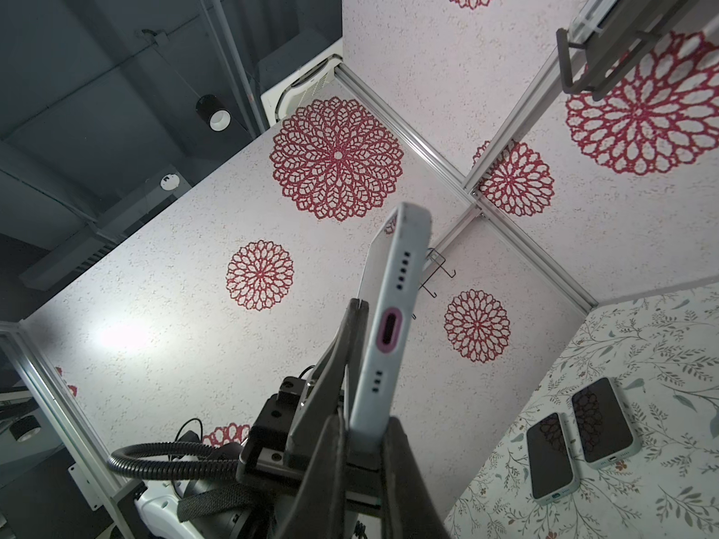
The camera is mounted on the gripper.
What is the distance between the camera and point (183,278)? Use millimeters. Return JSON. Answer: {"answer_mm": 763}
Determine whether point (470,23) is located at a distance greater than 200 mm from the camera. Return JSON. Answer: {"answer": true}
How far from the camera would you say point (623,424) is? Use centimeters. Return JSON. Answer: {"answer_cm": 41.3}
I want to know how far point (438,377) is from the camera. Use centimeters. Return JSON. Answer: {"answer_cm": 73.2}
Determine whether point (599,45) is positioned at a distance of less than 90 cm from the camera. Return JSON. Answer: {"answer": true}
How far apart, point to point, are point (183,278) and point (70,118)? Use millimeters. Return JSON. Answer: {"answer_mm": 2482}
